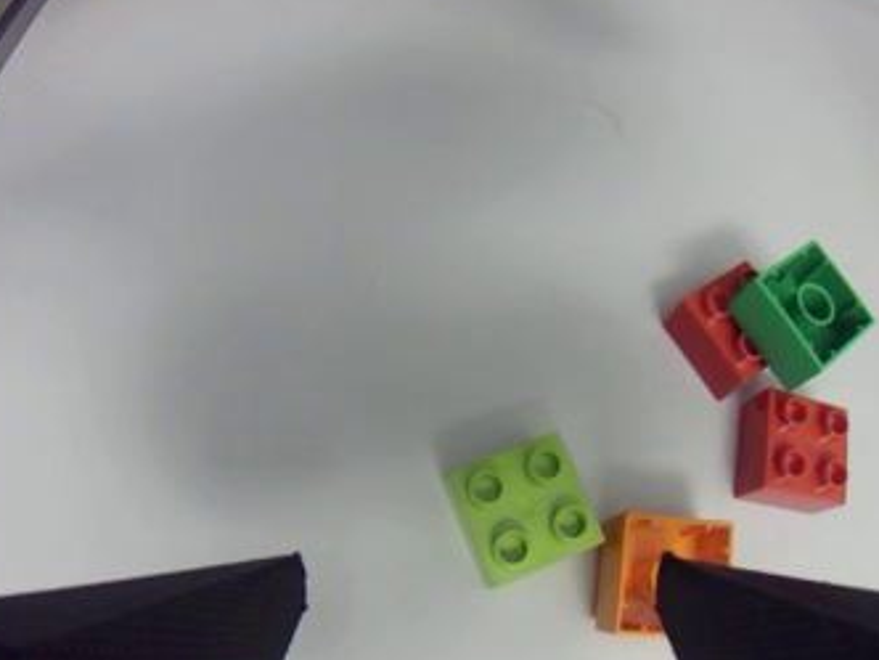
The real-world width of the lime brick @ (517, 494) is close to 3.3cm.
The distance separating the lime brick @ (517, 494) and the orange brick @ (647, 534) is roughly 3.5cm.
